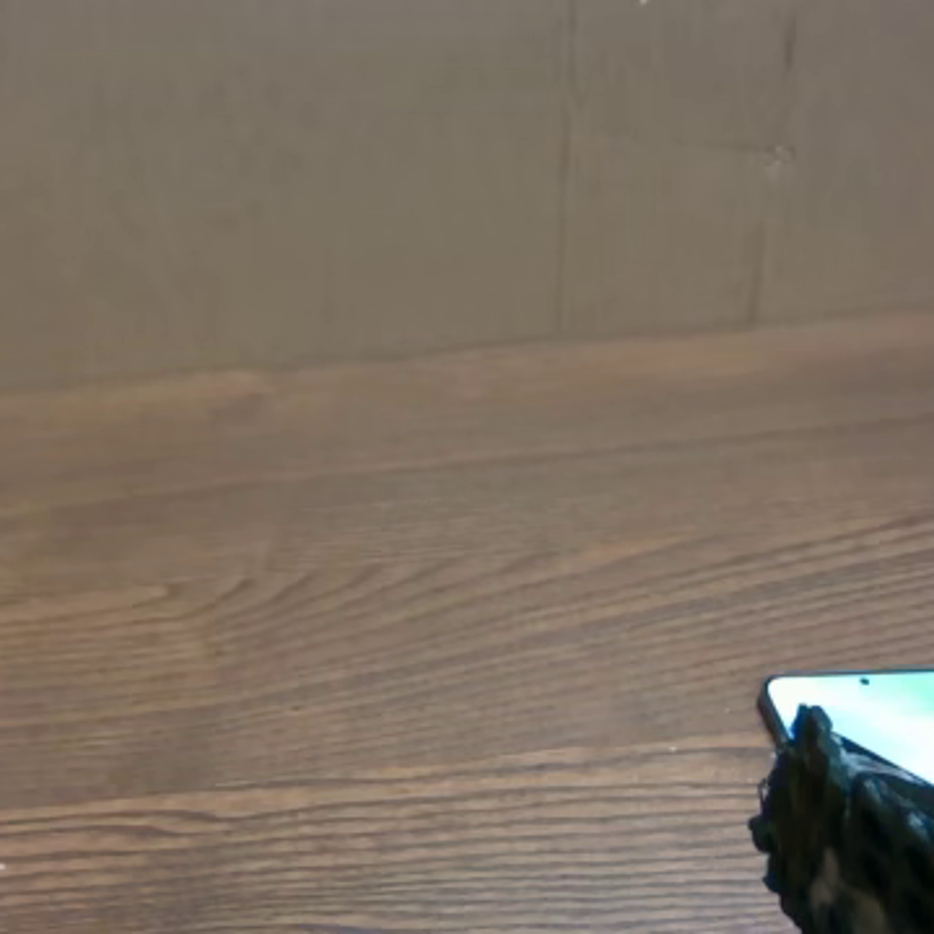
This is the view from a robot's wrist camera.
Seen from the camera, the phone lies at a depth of 288 mm.
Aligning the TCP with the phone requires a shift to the right.
